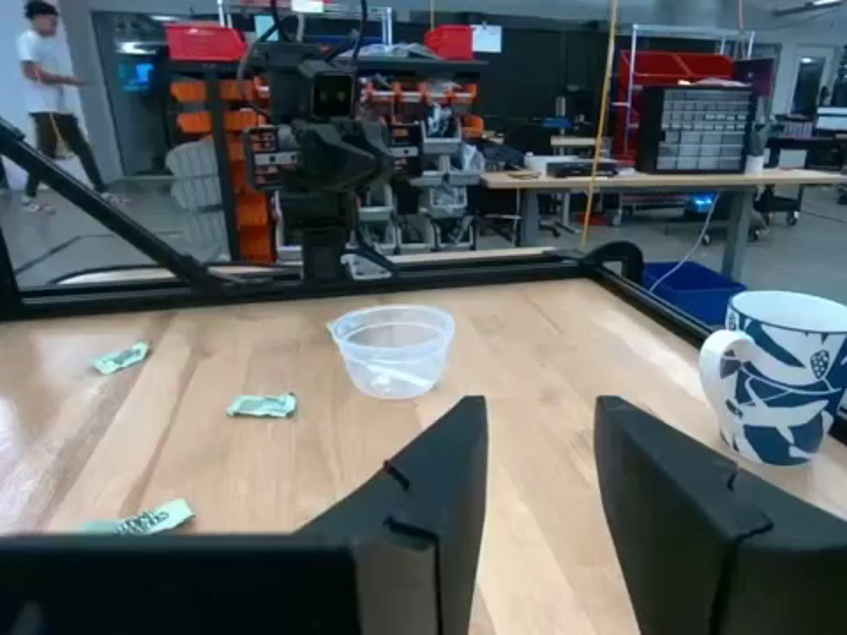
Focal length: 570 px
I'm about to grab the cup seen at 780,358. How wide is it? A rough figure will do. 10 cm
